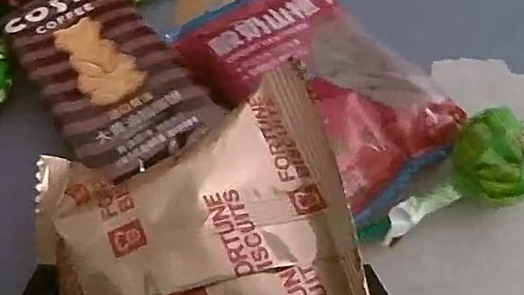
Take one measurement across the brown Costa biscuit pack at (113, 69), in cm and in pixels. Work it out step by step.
Real span ≈ 4.1 cm
Opposite edges: (51, 114), (159, 36)
Apparent span = √((159 - 51)² + (114 - 36)²) = 133 px
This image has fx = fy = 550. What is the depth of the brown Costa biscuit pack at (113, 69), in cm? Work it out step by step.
Distance = focal length × real span / apparent span = 550 × 4.1 / 133 = 17.0 cm
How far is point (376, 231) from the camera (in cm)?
12.7
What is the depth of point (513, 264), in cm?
12.2
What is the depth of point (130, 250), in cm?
9.4
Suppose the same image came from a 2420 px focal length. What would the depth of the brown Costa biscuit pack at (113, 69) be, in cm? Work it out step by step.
Distance = focal length × real span / apparent span = 2420 × 4.1 / 133 = 74.6 cm
